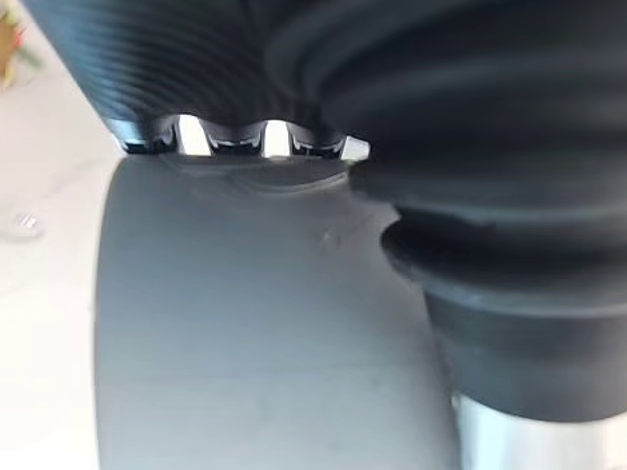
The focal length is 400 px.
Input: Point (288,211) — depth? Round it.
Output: about 0.09 m
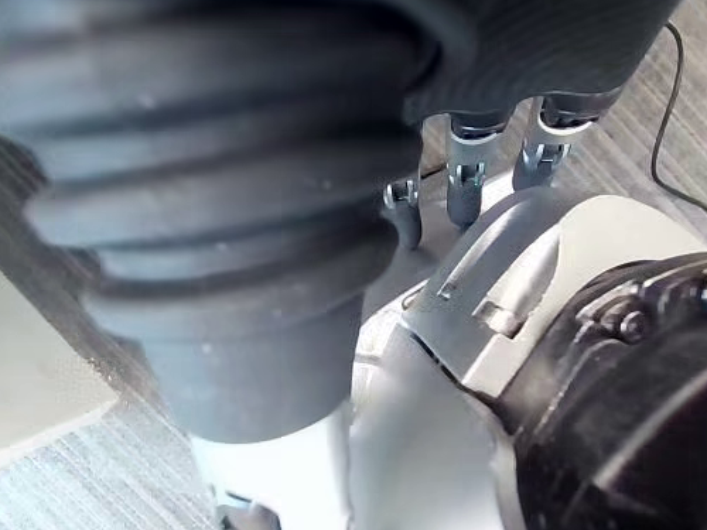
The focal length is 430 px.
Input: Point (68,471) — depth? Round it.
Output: about 0.64 m
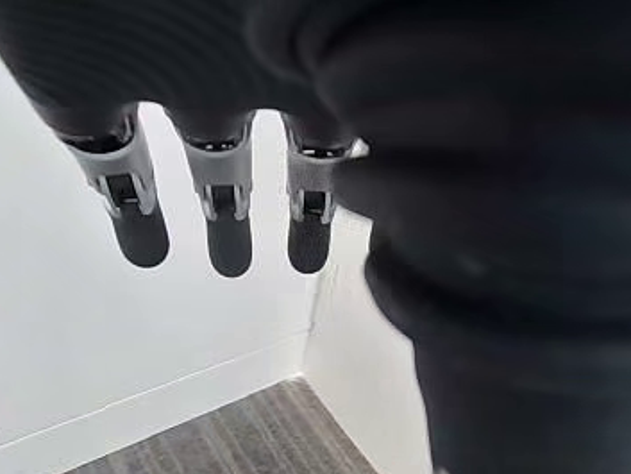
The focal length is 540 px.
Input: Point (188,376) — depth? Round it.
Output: about 0.72 m
